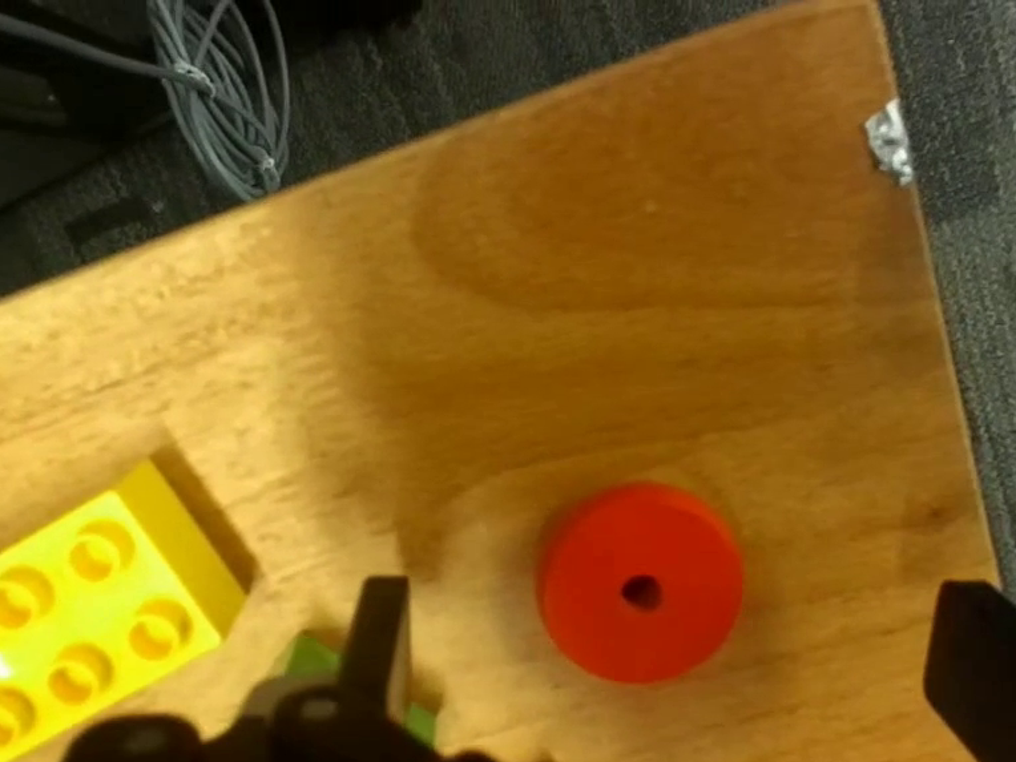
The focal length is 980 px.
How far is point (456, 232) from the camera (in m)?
0.160
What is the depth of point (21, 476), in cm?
17.2
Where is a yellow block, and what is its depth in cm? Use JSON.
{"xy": [105, 600], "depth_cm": 15.9}
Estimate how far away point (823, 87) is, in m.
0.153
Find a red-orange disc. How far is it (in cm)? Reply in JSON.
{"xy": [642, 556], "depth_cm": 16.8}
